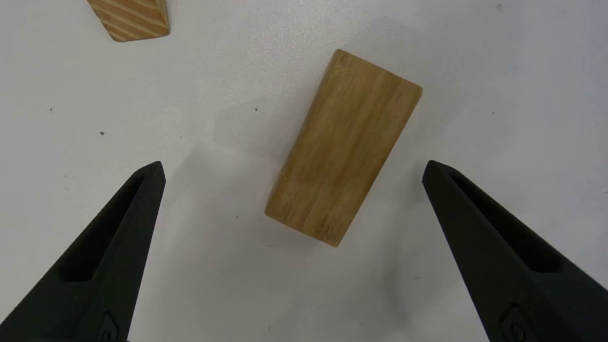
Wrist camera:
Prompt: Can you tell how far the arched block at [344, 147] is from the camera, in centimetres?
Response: 11.2cm

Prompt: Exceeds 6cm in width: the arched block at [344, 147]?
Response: no

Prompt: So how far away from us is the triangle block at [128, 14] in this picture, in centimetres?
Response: 12.9cm

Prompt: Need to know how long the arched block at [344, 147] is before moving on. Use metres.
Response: 0.059m

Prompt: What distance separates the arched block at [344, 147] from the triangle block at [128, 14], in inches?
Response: 3.8in

